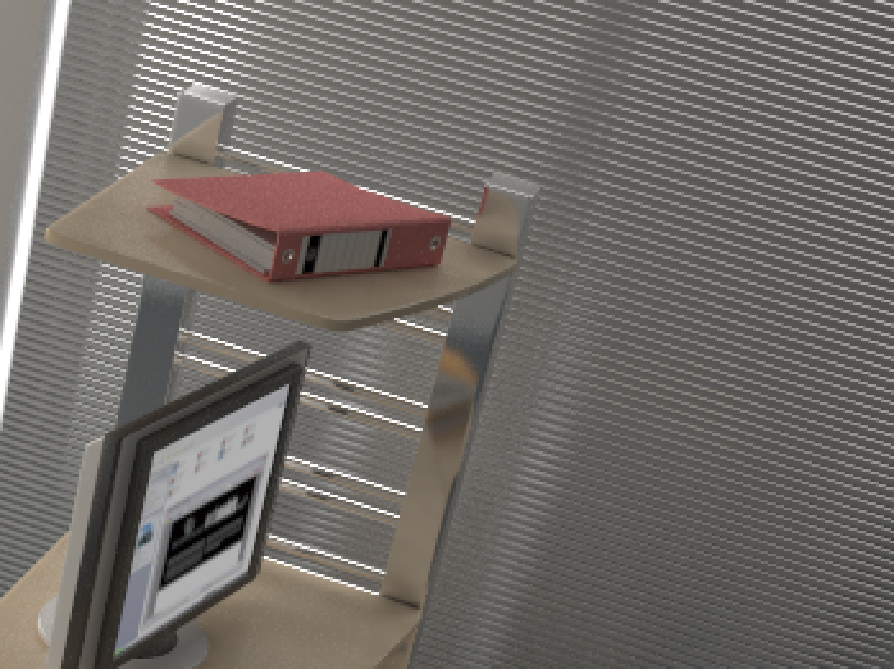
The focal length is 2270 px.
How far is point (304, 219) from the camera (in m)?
3.07
